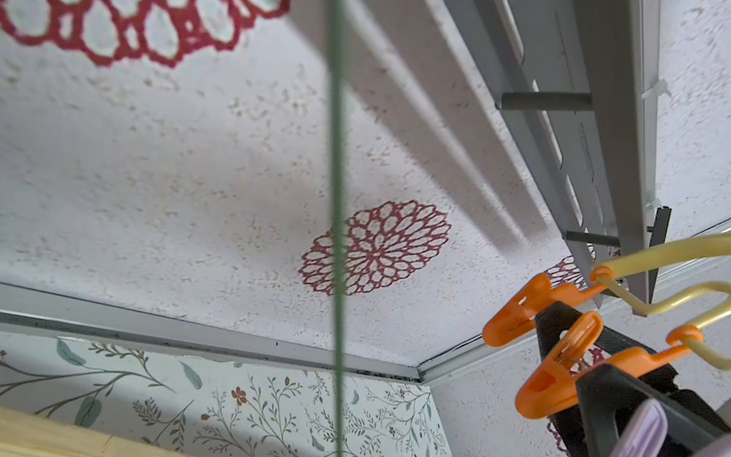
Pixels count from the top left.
Q1. Let me know the depth of pixel x=42, y=29. In m, please.
A1. Depth: 0.186 m.

Q2. Taking 0.5 m as the threshold, is pixel x=271, y=19 beyond it from the camera?
A2. No

Q3. How much distance lies between pixel x=19, y=15 and pixel x=42, y=29, point to point? In m, please.
A3. Just about 0.008 m.

Q4. Using depth, how far is pixel x=274, y=114 from pixel x=271, y=19? In m, please.
A4. approx 0.054 m

Q5. Find the depth of pixel x=171, y=192. In m, please.
A5. About 0.284 m.

Q6. Estimate, in the real 3D scene, the distance from pixel x=171, y=192 to pixel x=631, y=369. In m, please.
A6. Around 0.285 m, point to point.

Q7. Is the separation between pixel x=356, y=5 and the camera under 0.4 m?
A7. Yes

Q8. Give me the range from the camera to pixel x=19, y=15. In m, please.
A8. 0.180 m, roughly.

